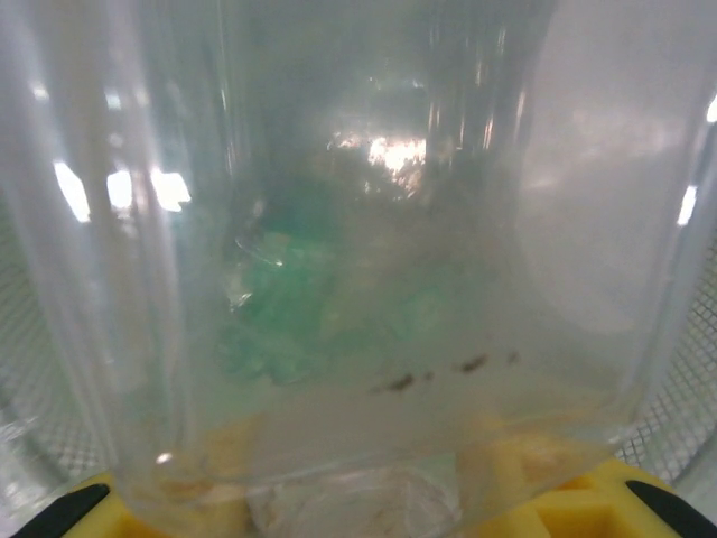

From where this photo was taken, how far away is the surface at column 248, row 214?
Maybe 428mm.
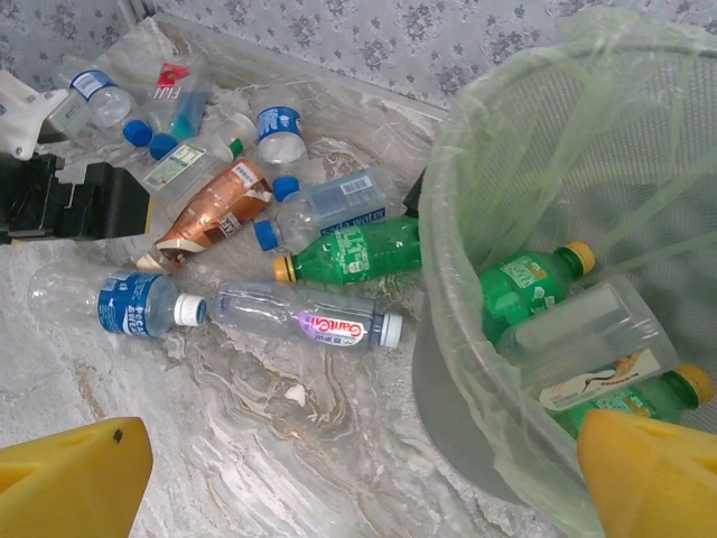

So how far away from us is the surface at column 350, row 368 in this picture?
Its depth is about 441mm.
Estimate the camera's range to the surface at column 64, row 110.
It's roughly 329mm from the lens.
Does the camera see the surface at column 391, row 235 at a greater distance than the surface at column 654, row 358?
yes
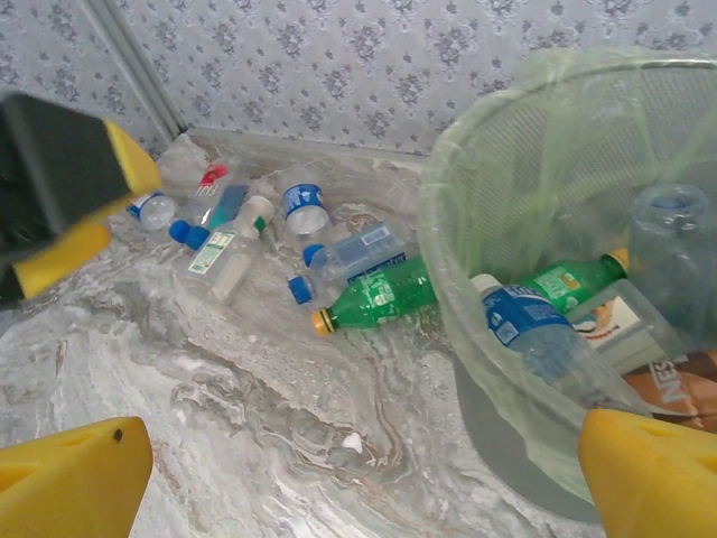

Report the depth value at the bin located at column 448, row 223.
237mm.
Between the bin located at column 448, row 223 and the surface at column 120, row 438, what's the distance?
About 188mm apart.
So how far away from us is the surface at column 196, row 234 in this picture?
About 602mm.
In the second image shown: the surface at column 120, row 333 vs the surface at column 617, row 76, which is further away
The surface at column 120, row 333, by depth.
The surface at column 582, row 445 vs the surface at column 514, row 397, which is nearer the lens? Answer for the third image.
The surface at column 582, row 445 is nearer.
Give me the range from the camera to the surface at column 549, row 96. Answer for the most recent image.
283mm.
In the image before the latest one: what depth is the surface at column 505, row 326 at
Depth: 341mm.
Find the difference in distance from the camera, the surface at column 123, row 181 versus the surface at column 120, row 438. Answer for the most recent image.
Around 109mm, I think.
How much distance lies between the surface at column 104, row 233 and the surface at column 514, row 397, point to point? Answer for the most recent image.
About 277mm, straight-line.
